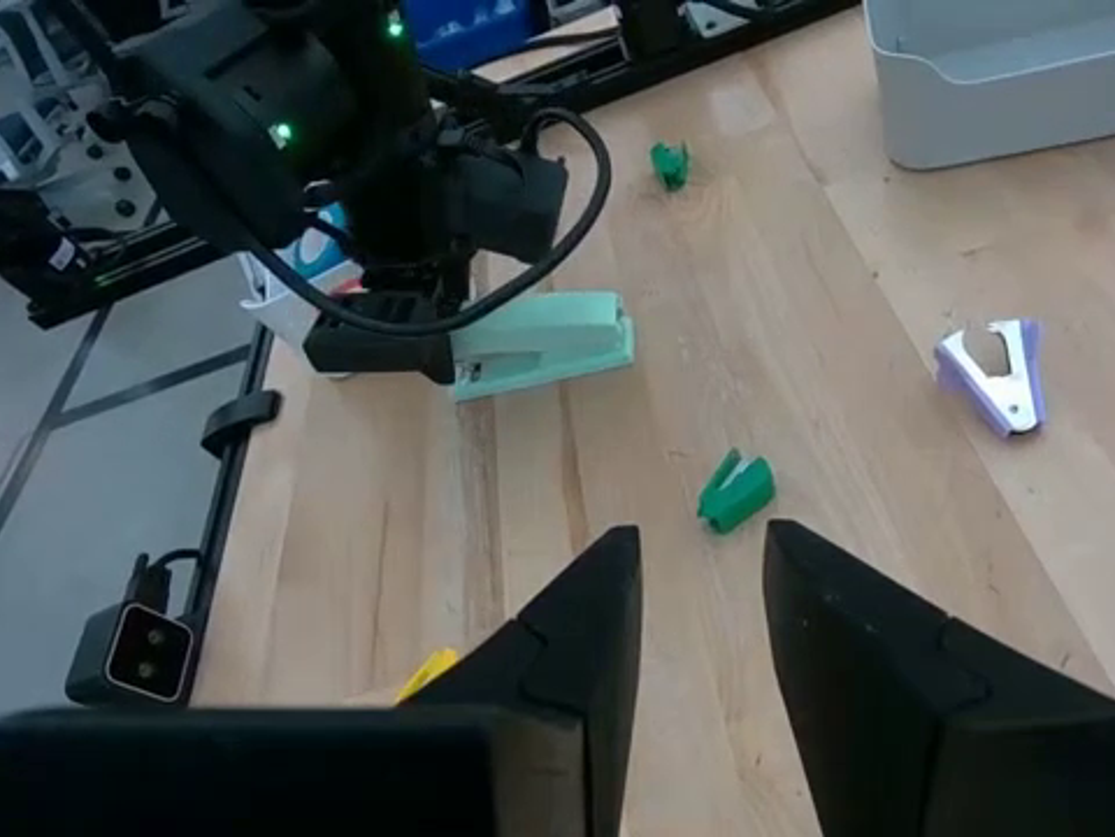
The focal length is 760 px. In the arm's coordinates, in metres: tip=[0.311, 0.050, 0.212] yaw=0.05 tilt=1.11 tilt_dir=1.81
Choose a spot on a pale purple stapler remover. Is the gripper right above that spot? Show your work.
Pale purple stapler remover: pixel (1000, 373)
Going straight down, the gripper lands: below the picture
Error right in the picture ≈ 0.099 m
Error up in the picture ≈ 0.187 m
Picture right, in the arm's axes = (cos(yaw), sin(yaw)) = (cos(0.05), sin(0.05)) = (0.999, 0.050)
Picture up, in the arm's axes = (-sin(yaw), cos(yaw)) = (-0.050, 0.999)
Move = error right * picture right + error up * picture up = 0.099 * (0.999, 0.050) + 0.187 * (-0.050, 0.999) = (0.090, 0.192) m
Goal = tip + move = (0.311, 0.050) + (0.090, 0.192) = (0.401, 0.242) m
Length of the move = sqrt(0.090^2 + 0.192^2) = 0.212 m
Lined up (within 0.02 m)? 0.212 >= 0.02, so no
